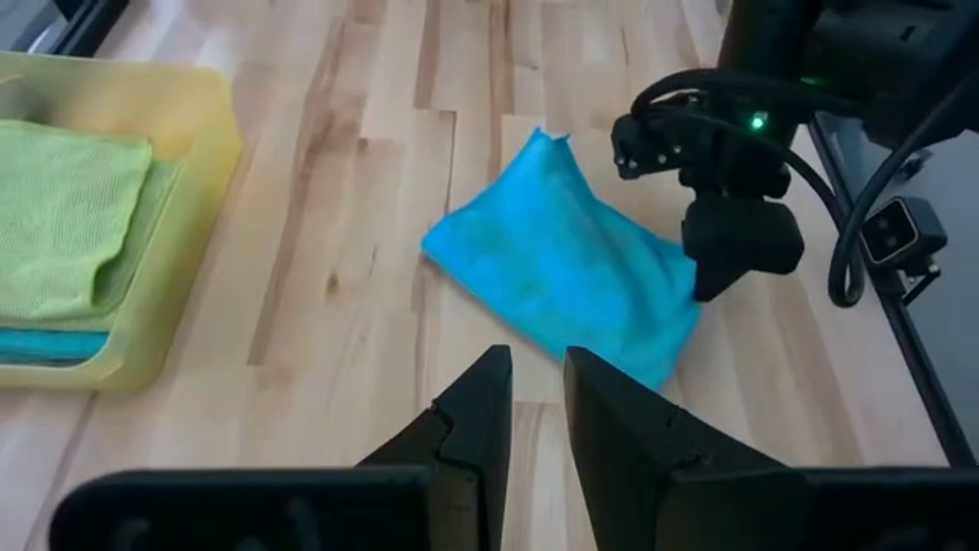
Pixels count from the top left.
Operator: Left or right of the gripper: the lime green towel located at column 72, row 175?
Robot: left
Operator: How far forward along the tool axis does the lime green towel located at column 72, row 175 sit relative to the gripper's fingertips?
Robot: 24.5 centimeters
